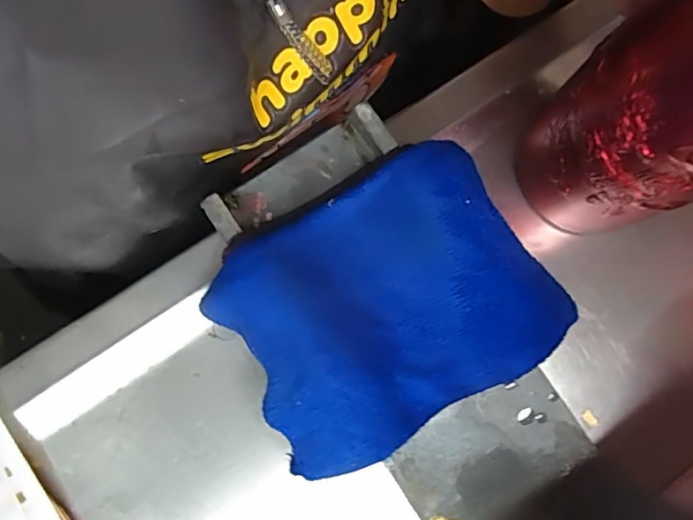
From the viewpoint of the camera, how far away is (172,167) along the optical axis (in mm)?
241

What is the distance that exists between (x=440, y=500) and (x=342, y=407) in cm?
8.7

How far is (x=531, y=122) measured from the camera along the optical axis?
31.9cm

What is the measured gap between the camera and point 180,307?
314 millimetres

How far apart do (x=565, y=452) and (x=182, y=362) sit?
8.36 inches

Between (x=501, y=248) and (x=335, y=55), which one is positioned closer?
(x=335, y=55)

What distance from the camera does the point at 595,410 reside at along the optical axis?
12.56 inches

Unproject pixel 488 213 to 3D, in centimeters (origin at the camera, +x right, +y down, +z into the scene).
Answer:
(7.1, -2.3, 28.2)

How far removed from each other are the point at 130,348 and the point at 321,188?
13.7 cm

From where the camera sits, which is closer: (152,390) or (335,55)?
(335,55)

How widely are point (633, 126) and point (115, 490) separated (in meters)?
0.305

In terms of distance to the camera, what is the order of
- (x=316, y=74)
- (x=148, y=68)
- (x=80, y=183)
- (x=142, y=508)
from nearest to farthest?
1. (x=148, y=68)
2. (x=80, y=183)
3. (x=316, y=74)
4. (x=142, y=508)

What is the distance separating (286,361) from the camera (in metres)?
0.260

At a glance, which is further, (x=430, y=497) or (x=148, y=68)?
(x=430, y=497)

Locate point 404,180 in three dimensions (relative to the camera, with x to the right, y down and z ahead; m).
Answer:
(0.029, -0.040, 0.282)

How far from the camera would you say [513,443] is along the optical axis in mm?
302

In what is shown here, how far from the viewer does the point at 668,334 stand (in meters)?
0.415

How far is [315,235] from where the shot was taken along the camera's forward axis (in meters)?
0.282

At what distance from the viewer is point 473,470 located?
302 millimetres

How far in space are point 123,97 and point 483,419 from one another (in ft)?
0.766

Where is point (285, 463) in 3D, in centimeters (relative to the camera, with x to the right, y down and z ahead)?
(-3.3, 11.1, 30.9)

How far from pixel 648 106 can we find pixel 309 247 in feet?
0.509

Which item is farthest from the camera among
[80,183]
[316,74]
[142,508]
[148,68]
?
[142,508]
